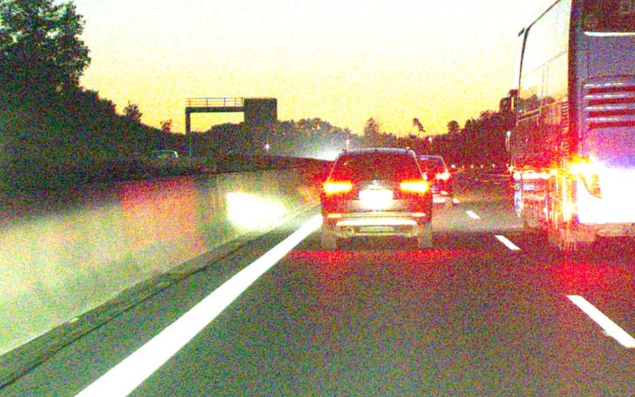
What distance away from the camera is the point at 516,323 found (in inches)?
816

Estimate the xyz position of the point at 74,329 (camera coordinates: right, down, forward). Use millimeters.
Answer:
(-2110, 1127, 20370)

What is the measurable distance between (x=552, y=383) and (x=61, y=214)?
7.23 m

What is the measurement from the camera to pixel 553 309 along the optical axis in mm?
22111

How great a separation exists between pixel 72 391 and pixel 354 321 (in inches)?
242

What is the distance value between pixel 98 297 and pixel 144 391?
24.6 feet

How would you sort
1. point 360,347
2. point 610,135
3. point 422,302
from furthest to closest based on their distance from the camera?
point 610,135 → point 422,302 → point 360,347

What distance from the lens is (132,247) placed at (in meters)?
26.3

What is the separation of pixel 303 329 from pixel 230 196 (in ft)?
66.1

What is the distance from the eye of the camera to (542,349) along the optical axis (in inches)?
701

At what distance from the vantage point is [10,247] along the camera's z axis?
18664 mm

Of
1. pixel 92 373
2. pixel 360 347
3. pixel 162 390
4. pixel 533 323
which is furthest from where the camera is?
pixel 533 323

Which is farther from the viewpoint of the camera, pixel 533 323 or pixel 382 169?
pixel 382 169

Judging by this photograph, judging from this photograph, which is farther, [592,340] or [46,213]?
[46,213]

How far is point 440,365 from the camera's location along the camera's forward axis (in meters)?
16.7

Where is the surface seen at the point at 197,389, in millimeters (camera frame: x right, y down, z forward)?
(-768, 1213, 14917)

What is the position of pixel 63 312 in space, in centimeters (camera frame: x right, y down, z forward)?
(-218, 97, 2014)

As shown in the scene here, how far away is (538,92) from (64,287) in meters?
23.8

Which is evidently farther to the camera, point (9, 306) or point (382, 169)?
point (382, 169)

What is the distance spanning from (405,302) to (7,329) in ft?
21.7

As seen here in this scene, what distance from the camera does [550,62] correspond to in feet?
133

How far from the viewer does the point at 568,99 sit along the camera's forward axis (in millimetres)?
36497

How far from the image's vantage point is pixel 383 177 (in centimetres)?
3460
